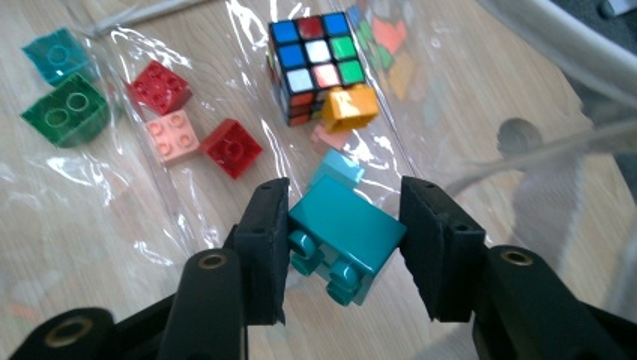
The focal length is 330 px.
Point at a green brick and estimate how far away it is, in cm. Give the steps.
Position in the image: (66, 116)
Edges: (45, 136), (97, 92)
Span in pixels = sqrt((97 - 45)^2 + (136 - 92)^2) = 68 px
Physical span: about 4.5 cm
Distance from the camera = focal length * physical span / span in pixels = 330 * 4.5 / 68 = 21.8 cm
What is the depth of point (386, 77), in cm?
29.5
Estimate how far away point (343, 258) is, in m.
0.09
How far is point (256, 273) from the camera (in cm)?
7.4
